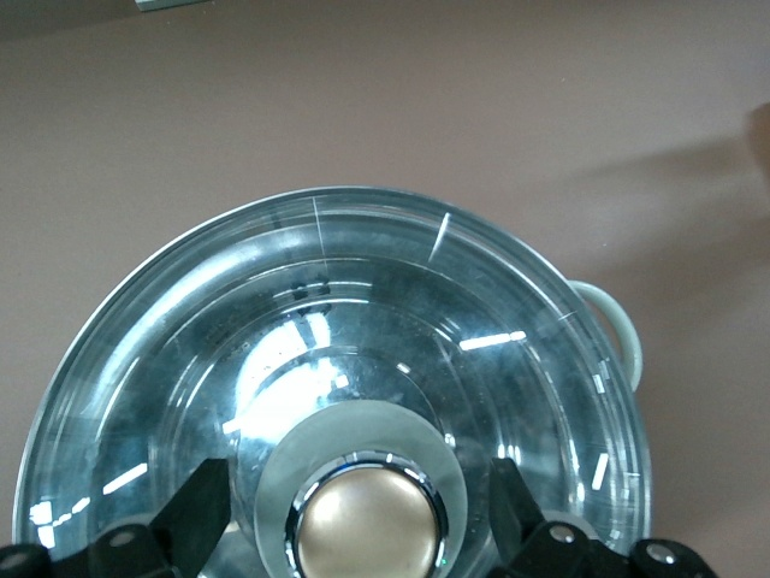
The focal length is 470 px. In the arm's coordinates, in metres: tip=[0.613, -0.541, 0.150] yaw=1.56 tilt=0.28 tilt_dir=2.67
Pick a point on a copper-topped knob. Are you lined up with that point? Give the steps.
Copper-topped knob: pixel (363, 528)
Where the gripper would land: (359, 470)
Offset right in the picture: about -0.001 m
Offset up in the picture: about -0.011 m
Picture right, in the arm's axes = (cos(yaw), sin(yaw)) = (cos(1.56), sin(1.56)) = (0.011, 1.000)
Picture up, in the arm's axes = (-sin(yaw), cos(yaw)) = (-1.000, 0.011)
Move = offset right * picture right + offset up * picture up = -0.001 * (0.011, 1.000) + (-0.011) * (-1.000, 0.011) = (0.011, -0.001) m
New position = tip + move = (0.613, -0.541) + (0.011, -0.001) = (0.624, -0.542) m
Distance to move = sqrt(0.011^2 + (-0.001)^2) = 0.011 m
Lined up (within 0.02 m)? 0.011 < 0.02, so yes
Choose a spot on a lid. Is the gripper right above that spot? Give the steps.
Lid: pixel (361, 313)
Where the gripper would land: (359, 470)
Offset right in the picture: about 0.003 m
Offset up in the picture: about 0.060 m
Picture right, in the arm's axes = (cos(yaw), sin(yaw)) = (cos(1.56), sin(1.56)) = (0.011, 1.000)
Picture up, in the arm's axes = (-sin(yaw), cos(yaw)) = (-1.000, 0.011)
Move = offset right * picture right + offset up * picture up = 0.003 * (0.011, 1.000) + 0.060 * (-1.000, 0.011) = (-0.060, 0.004) m
New position = tip + move = (0.613, -0.541) + (-0.060, 0.004) = (0.553, -0.537) m
Distance to move = sqrt((-0.060)^2 + 0.004^2) = 0.060 m
Lined up (within 0.02 m)? 0.060 >= 0.02, so no
